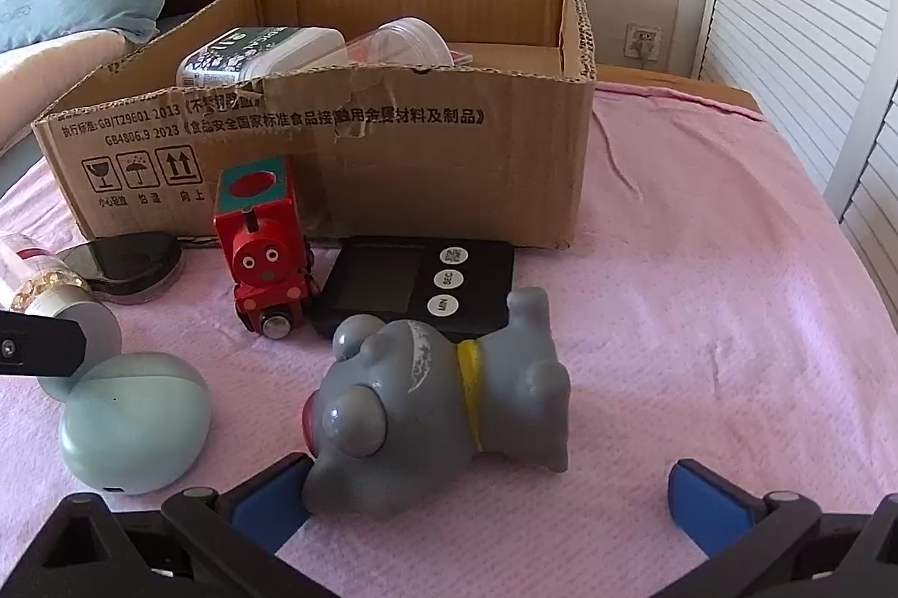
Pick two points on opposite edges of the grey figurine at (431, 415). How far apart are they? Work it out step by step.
Physical size ≈ 4.2 cm
Opposite edges: (416, 321), (443, 486)
Size in the image = sqrt((443 - 416)^2 + (486 - 321)^2) = 167 px
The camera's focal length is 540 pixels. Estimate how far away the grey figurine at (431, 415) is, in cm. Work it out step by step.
Depth = focal length * physical size / size in the image = 540 * 4.2 / 167 = 13.6 cm
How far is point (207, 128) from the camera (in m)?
0.178
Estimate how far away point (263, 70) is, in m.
0.224
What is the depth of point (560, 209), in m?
0.199
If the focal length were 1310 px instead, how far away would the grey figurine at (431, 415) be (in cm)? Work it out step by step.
Depth = focal length * physical size / size in the image = 1310 * 4.2 / 167 = 32.9 cm
